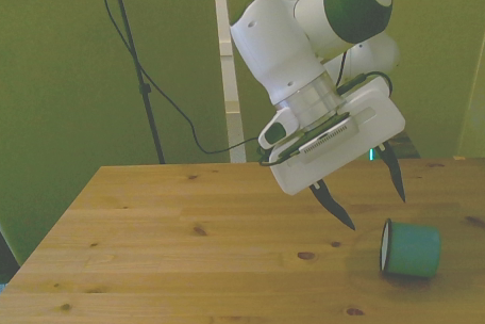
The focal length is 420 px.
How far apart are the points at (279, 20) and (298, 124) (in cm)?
13.1
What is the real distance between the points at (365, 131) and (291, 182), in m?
0.128
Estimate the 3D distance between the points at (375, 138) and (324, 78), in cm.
10.8
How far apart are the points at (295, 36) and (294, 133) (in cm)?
12.6
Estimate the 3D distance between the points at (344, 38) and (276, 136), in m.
0.158
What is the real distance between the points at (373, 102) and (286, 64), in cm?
12.9
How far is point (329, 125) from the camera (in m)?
0.568
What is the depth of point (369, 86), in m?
0.559
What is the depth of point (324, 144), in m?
0.589
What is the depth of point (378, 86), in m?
0.563
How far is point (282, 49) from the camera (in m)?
0.526
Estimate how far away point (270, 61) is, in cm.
53.2
